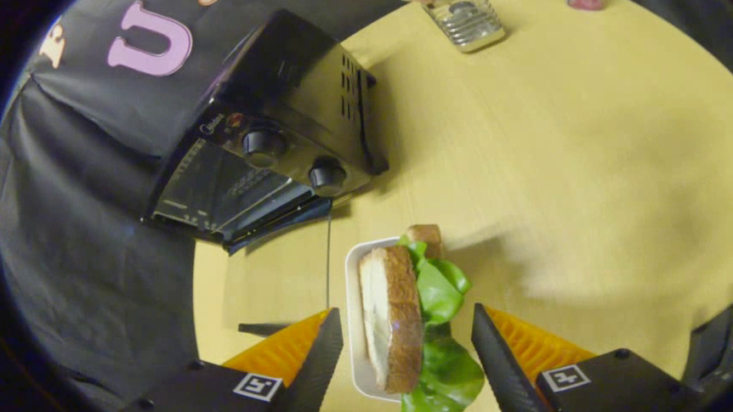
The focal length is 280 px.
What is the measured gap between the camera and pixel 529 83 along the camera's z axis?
0.778 ft

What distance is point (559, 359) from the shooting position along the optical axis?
7.0cm

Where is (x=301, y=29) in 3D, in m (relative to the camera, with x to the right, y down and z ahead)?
(-0.088, -0.241, 0.264)

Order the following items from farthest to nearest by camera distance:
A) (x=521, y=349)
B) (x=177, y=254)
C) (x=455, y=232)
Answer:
1. (x=177, y=254)
2. (x=455, y=232)
3. (x=521, y=349)

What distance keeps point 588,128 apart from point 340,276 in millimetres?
308

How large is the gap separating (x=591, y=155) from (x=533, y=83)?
0.12m

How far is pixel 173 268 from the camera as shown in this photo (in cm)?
69.3

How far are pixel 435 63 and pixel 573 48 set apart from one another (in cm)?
19.1

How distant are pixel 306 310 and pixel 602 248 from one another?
0.32 meters

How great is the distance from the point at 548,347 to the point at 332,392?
26.6cm

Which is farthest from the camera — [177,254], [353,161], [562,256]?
[177,254]

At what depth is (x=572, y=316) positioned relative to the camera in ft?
0.48

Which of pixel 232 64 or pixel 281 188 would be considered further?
pixel 281 188

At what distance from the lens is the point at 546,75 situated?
22.7 cm

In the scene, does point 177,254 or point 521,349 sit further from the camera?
point 177,254

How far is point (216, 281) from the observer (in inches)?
21.33

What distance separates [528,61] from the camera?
0.24 m

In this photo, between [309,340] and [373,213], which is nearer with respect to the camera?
[309,340]

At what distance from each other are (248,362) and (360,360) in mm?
162

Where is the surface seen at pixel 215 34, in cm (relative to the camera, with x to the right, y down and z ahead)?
(-39.2, -47.0, 47.3)

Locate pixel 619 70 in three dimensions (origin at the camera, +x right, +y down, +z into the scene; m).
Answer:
(0.268, -0.176, 0.170)

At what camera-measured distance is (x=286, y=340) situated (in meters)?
0.11

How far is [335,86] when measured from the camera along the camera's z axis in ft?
0.93
